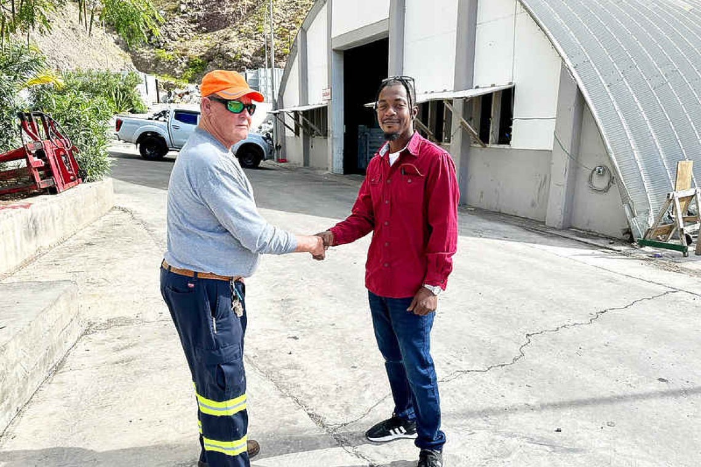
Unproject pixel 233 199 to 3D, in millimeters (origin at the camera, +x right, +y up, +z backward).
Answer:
(-507, 149, -2166)

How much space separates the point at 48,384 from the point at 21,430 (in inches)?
21.2

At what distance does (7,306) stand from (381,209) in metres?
2.84

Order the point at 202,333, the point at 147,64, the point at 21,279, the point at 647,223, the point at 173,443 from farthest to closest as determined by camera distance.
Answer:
the point at 147,64
the point at 647,223
the point at 21,279
the point at 173,443
the point at 202,333

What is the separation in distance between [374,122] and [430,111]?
6393 mm

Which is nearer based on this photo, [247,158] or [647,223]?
[647,223]

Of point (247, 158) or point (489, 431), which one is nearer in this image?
point (489, 431)

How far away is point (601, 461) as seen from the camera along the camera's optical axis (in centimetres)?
271

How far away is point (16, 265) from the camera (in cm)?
584

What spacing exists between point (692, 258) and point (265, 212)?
24.3 ft

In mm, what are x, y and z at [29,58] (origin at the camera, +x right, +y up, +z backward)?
(-5955, 3243, -9219)

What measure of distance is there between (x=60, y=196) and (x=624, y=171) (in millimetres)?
8883

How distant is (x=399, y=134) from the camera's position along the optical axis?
251 cm

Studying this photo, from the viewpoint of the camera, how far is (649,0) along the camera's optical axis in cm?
1175

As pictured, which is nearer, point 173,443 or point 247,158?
point 173,443

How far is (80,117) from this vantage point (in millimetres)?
9586

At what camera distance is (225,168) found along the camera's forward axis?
2.16 m

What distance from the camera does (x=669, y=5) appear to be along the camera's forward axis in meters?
11.7

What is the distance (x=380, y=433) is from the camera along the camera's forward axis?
2.88 metres

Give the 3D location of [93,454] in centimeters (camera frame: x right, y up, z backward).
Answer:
(-141, -121, -272)

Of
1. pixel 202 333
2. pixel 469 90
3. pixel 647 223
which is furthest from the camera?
pixel 469 90

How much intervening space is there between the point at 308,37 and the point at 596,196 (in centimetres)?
1456

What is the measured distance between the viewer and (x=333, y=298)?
5.26m
